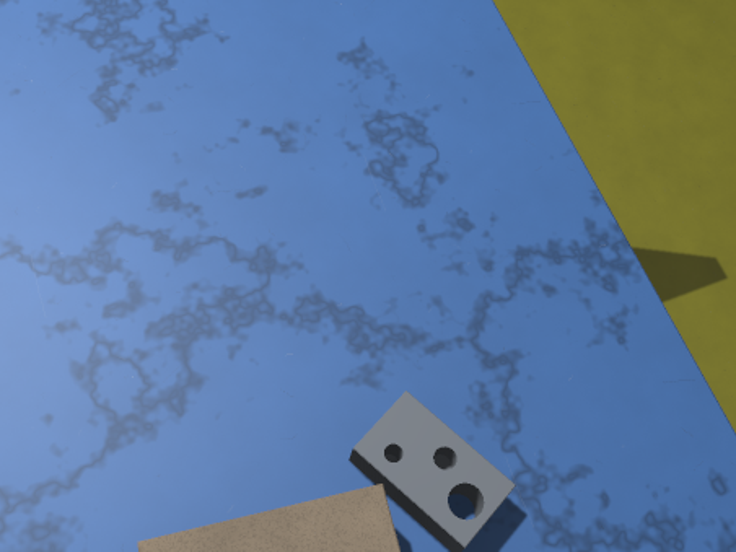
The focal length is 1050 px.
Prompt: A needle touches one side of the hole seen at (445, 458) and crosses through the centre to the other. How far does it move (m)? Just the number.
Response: 0.013

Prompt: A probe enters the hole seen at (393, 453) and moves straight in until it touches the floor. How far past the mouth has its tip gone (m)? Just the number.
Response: 0.021

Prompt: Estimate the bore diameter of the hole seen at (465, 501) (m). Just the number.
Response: 0.020

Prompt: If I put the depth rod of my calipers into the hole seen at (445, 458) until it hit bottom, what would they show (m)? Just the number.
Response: 0.016

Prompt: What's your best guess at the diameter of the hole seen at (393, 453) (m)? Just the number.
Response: 0.011

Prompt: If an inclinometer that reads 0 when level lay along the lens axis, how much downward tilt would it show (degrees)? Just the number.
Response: 64

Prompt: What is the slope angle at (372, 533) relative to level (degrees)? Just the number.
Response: 0

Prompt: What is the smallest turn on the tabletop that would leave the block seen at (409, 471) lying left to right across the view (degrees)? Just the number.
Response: 41

